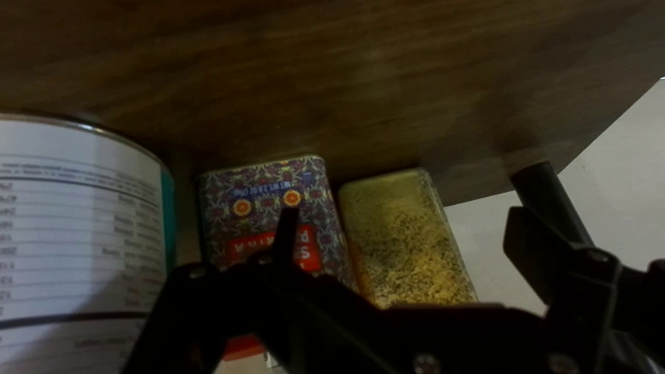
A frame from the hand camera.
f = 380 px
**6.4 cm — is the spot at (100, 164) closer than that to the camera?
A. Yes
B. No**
B.

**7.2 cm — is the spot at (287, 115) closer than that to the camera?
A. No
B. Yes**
A.

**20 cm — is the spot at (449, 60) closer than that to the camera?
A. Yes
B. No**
A.

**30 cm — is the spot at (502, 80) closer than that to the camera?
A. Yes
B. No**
A.

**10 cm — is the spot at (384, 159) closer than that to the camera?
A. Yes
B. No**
B.

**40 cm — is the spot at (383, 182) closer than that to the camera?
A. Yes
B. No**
A.

